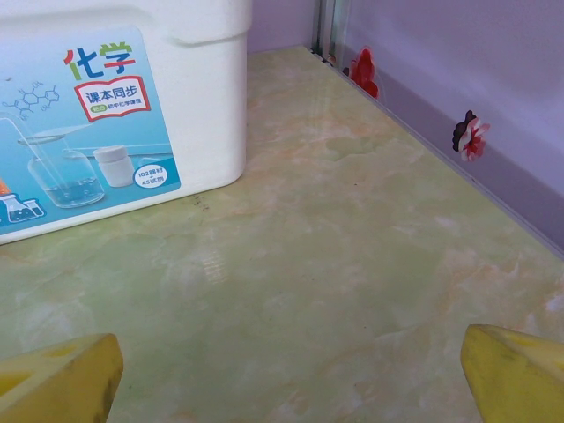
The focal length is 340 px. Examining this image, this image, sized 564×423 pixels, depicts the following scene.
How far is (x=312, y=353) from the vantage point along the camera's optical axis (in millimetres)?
164

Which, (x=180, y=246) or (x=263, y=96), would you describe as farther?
(x=263, y=96)

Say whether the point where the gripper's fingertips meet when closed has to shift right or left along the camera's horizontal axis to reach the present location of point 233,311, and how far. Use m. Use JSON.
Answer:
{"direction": "left", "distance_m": 0.028}

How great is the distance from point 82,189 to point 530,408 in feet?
0.691

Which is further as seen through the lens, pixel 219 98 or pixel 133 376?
pixel 219 98

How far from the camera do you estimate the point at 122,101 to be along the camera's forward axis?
164 mm

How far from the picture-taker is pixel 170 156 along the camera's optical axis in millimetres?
199

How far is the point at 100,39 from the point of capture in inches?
5.56

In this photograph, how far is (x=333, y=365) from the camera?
0.161m

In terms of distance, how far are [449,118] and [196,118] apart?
262 mm

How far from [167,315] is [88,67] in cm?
12.2

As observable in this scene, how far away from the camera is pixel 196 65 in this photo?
6.54 inches

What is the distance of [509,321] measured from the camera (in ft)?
0.578

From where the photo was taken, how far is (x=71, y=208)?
0.650 ft

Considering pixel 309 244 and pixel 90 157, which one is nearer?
pixel 90 157

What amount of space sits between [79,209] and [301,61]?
0.294 m

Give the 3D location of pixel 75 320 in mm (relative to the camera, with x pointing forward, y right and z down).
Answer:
(174, -107, 55)

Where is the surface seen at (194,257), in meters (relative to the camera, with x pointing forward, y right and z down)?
(0.202, -0.053, 0.027)

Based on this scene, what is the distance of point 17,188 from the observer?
175 mm

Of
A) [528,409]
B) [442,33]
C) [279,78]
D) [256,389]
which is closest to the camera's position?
[528,409]

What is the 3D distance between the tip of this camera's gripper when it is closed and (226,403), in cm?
7.8

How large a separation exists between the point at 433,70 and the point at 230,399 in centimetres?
34.0

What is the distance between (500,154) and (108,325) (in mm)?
323

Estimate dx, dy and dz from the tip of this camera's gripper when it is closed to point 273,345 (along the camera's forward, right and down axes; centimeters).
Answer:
(7.4, -0.7, 2.9)

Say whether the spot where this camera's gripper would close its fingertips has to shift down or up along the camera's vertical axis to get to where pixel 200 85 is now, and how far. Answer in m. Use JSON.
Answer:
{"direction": "up", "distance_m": 0.101}

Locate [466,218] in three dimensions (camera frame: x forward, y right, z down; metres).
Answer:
(0.227, 0.121, 0.004)

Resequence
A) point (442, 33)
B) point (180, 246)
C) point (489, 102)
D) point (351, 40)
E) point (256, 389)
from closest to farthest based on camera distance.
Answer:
point (256, 389) < point (180, 246) < point (489, 102) < point (442, 33) < point (351, 40)
